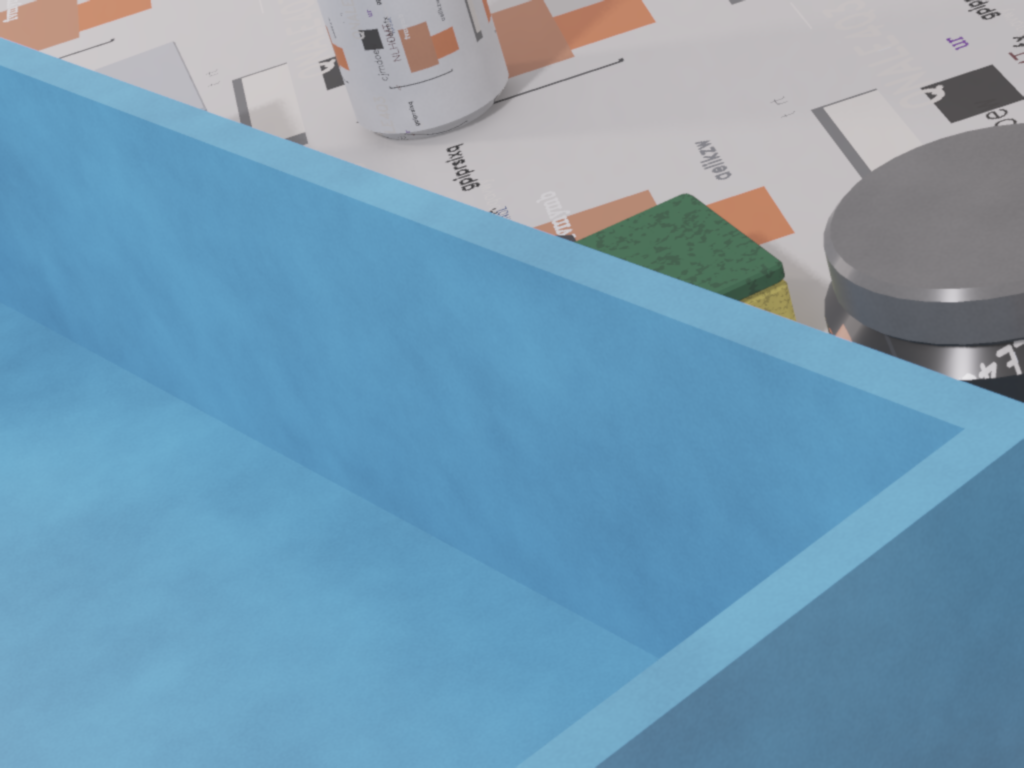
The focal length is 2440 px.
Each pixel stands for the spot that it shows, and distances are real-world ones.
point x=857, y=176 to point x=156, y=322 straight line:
23.7 cm.
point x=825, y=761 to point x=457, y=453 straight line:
22.5 cm.
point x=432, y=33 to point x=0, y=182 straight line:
17.4 cm.
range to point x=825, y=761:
44.6 cm.
